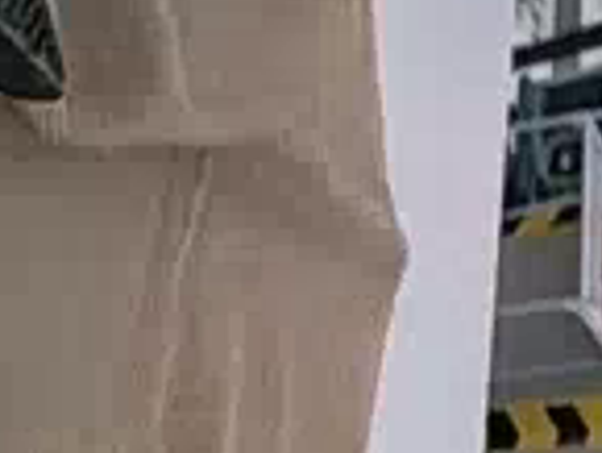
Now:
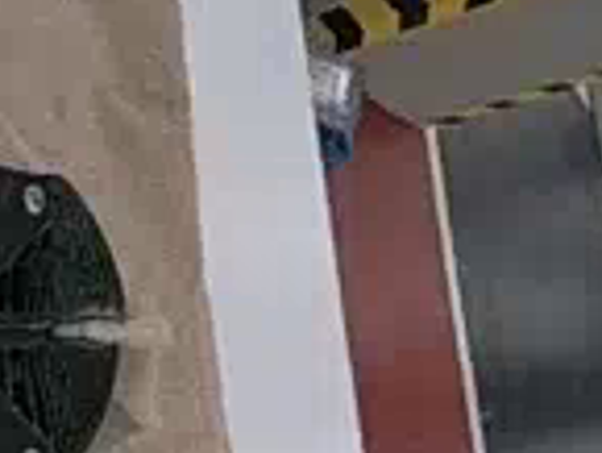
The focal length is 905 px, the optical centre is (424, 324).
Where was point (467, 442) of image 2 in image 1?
out of view
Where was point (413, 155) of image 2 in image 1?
out of view
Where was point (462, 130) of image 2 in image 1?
out of view
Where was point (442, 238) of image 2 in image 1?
out of view
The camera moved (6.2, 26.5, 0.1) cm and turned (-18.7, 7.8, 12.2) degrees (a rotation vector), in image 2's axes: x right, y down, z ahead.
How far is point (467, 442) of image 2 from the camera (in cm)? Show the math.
In image 1: out of view, so can't triangulate
Depth by eye ≈ 314.8 cm
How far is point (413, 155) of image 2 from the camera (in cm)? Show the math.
In image 1: out of view, so can't triangulate
Depth by eye ≈ 319.7 cm
